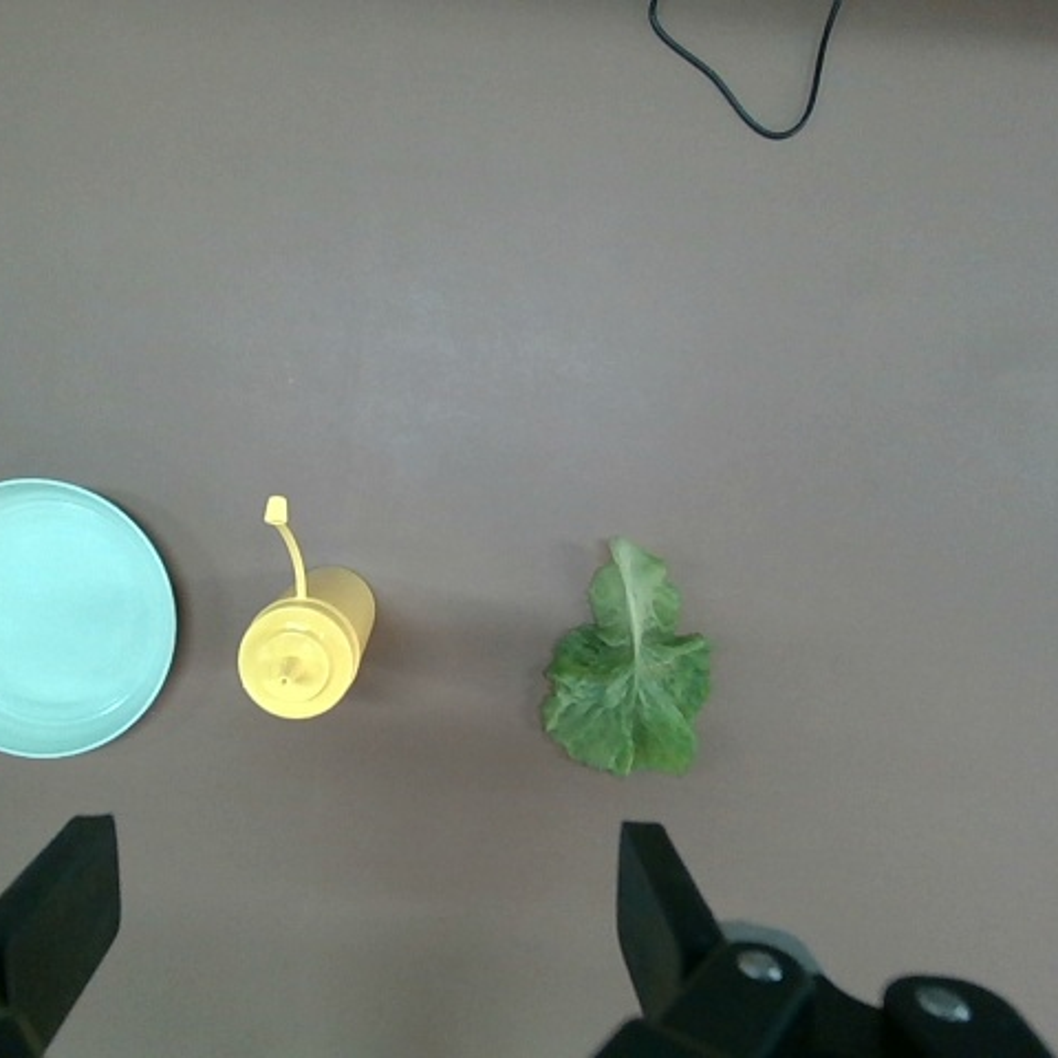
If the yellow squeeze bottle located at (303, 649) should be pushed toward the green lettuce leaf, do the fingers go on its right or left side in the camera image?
left
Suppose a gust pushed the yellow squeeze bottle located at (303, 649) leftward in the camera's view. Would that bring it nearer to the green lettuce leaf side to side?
no
